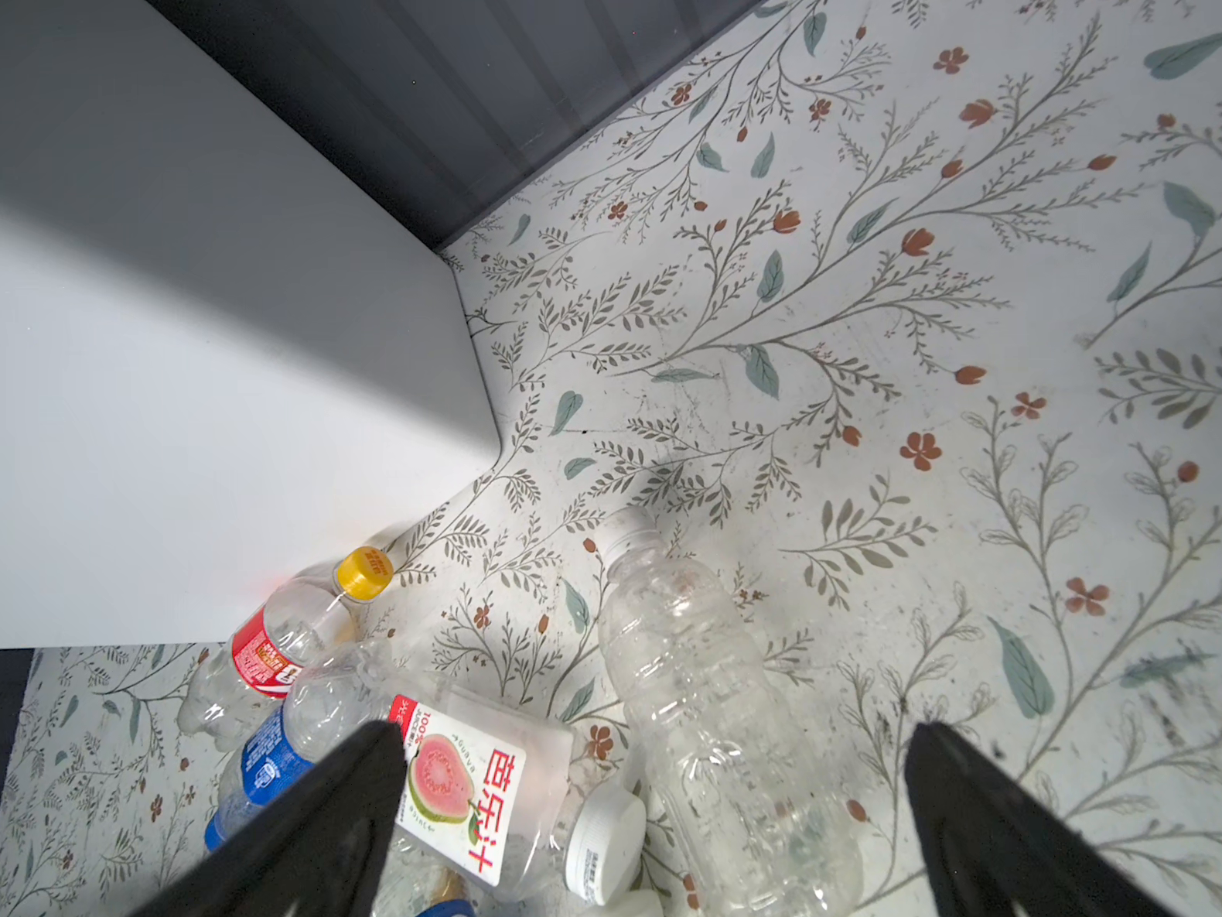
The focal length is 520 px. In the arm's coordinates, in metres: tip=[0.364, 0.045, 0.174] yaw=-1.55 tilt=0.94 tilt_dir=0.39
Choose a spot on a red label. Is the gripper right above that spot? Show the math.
Red label: pixel (262, 665)
Where the gripper would land: (812, 706)
Gap right in the image ≈ -0.317 m
Gap up in the image ≈ 0.019 m
Image right, in the arm's axes = (cos(yaw), sin(yaw)) = (cos(-1.55), sin(-1.55)) = (0.021, -1.000)
Image up, in the arm's axes = (-sin(yaw), cos(yaw)) = (1.000, 0.021)
Move = gap right · image right + gap up · image up = -0.317 · (0.021, -1.000) + 0.019 · (1.000, 0.021) = (0.012, 0.317) m
Target = tip + move = (0.364, 0.045) + (0.012, 0.317) = (0.376, 0.362) m
Distance to move = √(0.012² + 0.317²) = 0.317 m
Lined up (within 0.02 m)? 0.317 ≥ 0.02, so no
